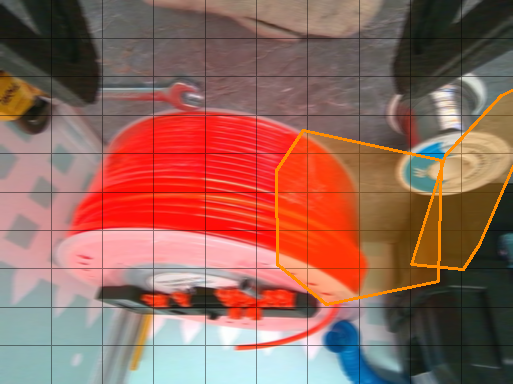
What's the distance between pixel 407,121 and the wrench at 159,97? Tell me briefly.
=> Roughly 7.6 inches in a straight line.
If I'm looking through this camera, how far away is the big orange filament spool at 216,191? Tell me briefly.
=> Roughly 8.7 inches from the viewpoint.
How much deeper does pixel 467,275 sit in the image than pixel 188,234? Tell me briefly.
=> Pixel 467,275 sits 1.5 inches further back.
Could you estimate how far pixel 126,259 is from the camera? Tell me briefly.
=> I'd say 10.4 inches.
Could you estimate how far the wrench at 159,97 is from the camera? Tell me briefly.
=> It's about 10.0 inches away.
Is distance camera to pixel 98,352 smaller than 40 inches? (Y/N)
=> Y
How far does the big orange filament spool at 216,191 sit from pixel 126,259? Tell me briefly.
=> Around 4.3 inches.
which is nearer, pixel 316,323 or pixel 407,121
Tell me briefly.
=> Pixel 407,121 is in front.
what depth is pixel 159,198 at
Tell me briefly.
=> It's about 8.8 inches away.
